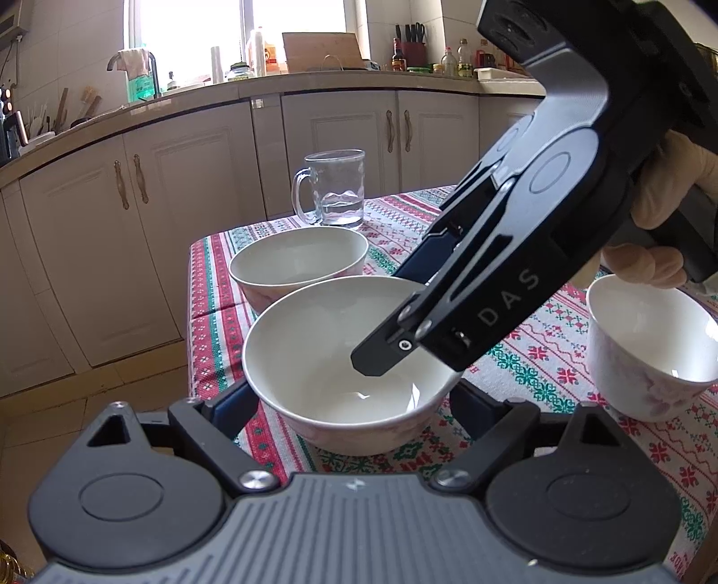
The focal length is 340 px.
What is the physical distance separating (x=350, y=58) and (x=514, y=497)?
1564mm

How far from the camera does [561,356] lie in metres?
0.20

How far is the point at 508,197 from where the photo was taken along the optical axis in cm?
10.6

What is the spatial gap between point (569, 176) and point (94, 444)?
141 millimetres

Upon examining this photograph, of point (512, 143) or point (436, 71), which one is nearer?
point (512, 143)

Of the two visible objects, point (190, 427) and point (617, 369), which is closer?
point (190, 427)

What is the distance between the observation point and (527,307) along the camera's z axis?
3.11 inches

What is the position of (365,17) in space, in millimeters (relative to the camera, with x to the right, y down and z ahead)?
(44, -1317, 1137)

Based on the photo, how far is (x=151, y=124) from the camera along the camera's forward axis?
666 mm

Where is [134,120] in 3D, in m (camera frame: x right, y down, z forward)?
(-0.562, -0.461, 0.620)

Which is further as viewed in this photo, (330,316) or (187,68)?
(187,68)

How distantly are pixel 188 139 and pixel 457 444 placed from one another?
0.92m

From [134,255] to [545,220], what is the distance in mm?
1006

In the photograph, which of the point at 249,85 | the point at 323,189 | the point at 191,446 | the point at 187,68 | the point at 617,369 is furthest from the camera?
the point at 187,68

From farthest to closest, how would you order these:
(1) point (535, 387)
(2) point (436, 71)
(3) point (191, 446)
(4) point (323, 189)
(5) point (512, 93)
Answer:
1. (2) point (436, 71)
2. (5) point (512, 93)
3. (4) point (323, 189)
4. (1) point (535, 387)
5. (3) point (191, 446)

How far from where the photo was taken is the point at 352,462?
6.05 inches

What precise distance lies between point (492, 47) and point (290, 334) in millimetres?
1667

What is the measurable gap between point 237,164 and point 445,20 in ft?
3.75

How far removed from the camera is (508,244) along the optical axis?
3.22 inches

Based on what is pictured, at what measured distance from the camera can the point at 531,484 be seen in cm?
5.1

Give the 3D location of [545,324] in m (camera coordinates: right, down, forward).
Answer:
(0.146, 0.017, 0.230)

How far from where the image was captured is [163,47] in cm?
91.8

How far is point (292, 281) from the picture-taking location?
28.7 cm
